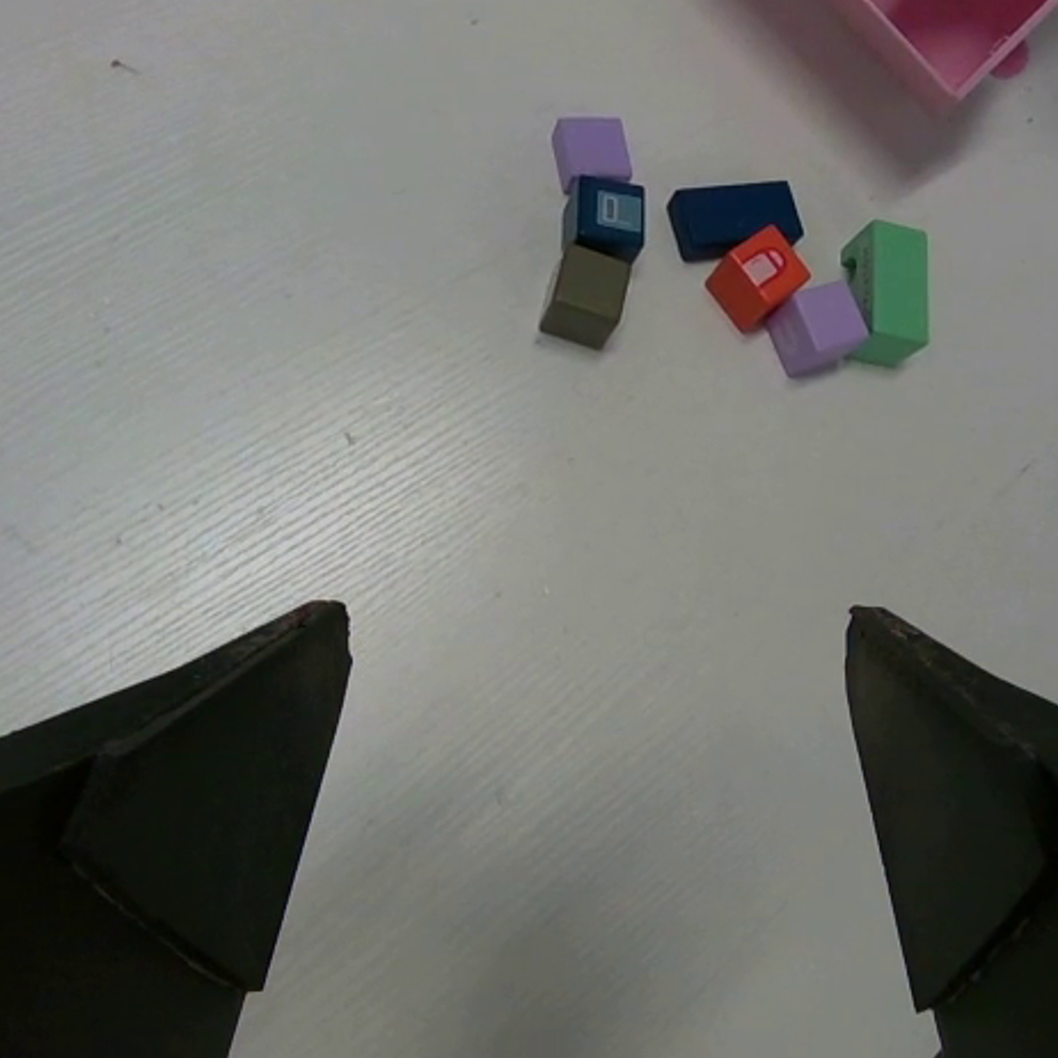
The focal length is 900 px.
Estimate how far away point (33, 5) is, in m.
0.35
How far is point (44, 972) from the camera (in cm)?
7.4
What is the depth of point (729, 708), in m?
0.38
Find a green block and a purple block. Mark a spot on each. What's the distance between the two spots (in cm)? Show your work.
Green block: at (882, 262), depth ≈ 41.7 cm
Purple block: at (816, 326), depth ≈ 39.8 cm
Difference across the image ≈ 4.9 cm
Depth difference = 41.7 − 39.8 = 1.9 cm
Distance = √(difference across the image² + depth difference²) = √(4.9² + 1.9²) = 5.3 cm
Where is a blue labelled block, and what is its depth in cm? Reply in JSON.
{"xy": [715, 218], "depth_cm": 41.1}
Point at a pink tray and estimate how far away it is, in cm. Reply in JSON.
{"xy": [944, 24], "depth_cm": 48.2}
